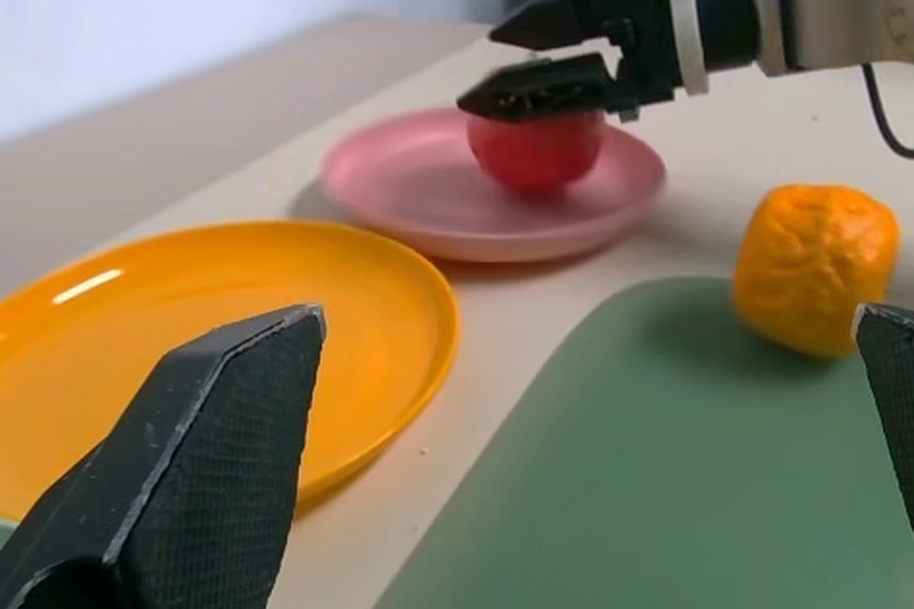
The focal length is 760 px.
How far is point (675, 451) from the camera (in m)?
0.263
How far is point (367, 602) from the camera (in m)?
0.213
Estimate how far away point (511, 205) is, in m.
0.425
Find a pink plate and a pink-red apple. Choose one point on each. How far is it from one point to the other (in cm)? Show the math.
Pink plate: pixel (411, 193), depth ≈ 43.6 cm
Pink-red apple: pixel (537, 149), depth ≈ 40.2 cm
Gap across the image ≈ 7.4 cm
Depth gap = 43.6 - 40.2 = 3.4 cm
Straight-line distance = √(gap across the image² + depth gap²) = √(7.4² + 3.4²) = 8.1 cm
